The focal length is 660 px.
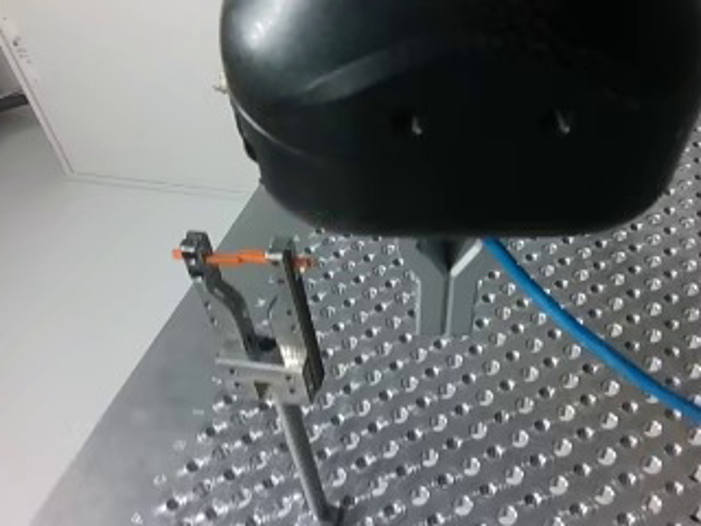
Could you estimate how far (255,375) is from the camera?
0.21 m

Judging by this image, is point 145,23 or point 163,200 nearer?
point 145,23

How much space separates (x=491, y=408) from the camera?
0.33m

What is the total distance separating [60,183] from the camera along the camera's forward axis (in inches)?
70.51

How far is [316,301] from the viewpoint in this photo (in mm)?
405

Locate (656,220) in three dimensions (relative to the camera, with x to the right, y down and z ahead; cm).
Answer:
(19.8, -2.8, 42.3)

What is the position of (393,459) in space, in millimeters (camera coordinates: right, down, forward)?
(21, 94, 318)

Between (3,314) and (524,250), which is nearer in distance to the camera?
(524,250)

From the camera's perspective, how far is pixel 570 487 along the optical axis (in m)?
0.30

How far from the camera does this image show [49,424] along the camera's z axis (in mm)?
1254

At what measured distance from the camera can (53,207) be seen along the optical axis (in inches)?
67.63

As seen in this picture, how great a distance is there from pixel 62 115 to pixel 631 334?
1.57m

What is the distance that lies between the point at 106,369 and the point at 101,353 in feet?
0.14

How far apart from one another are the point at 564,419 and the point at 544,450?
0.85 inches

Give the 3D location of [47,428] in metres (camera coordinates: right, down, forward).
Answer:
(-0.551, 0.302, 1.249)

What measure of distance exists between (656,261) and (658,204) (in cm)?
5.5

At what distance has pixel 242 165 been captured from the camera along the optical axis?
1581mm

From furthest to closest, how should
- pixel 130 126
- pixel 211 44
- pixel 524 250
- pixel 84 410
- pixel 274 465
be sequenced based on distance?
pixel 130 126
pixel 211 44
pixel 84 410
pixel 524 250
pixel 274 465

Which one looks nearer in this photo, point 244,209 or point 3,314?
point 244,209

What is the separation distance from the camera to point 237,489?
0.32 m

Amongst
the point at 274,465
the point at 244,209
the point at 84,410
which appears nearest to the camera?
the point at 274,465

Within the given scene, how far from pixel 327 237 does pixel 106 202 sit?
139.9cm

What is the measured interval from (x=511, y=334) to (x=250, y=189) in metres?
1.32
